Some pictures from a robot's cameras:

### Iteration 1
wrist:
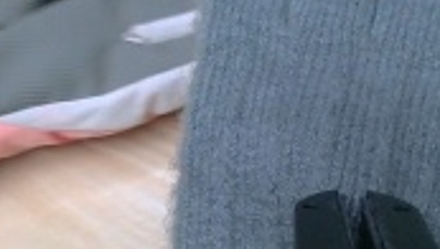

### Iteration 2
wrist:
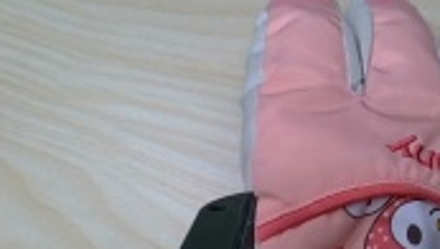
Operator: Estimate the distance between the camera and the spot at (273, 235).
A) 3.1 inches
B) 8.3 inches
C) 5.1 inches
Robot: C
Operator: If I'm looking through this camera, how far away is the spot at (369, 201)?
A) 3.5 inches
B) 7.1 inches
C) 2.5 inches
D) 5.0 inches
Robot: D
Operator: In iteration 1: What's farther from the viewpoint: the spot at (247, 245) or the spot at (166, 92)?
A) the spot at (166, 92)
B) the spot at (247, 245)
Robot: A
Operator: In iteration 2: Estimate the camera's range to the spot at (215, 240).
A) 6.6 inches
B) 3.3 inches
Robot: B
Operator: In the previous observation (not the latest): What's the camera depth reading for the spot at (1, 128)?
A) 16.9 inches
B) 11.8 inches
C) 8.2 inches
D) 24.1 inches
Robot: C
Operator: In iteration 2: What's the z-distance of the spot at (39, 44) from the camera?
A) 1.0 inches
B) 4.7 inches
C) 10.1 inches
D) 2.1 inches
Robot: C
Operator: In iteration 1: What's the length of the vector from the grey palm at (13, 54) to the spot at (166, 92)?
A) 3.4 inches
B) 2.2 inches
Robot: B
